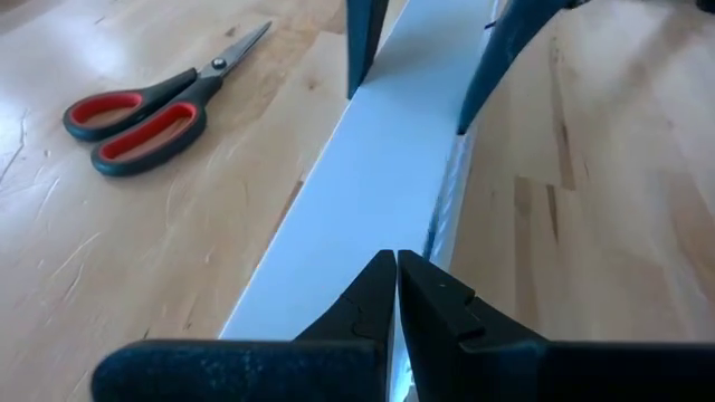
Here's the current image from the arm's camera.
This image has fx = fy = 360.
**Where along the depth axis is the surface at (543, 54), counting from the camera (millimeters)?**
Roughly 353 millimeters.

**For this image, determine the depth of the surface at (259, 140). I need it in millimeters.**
It's 235 millimeters away.

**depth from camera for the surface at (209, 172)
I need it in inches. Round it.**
8 inches from the camera.

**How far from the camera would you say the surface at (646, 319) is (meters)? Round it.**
Around 0.19 meters.

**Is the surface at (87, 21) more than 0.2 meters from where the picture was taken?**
Yep.

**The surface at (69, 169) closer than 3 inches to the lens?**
Nope.

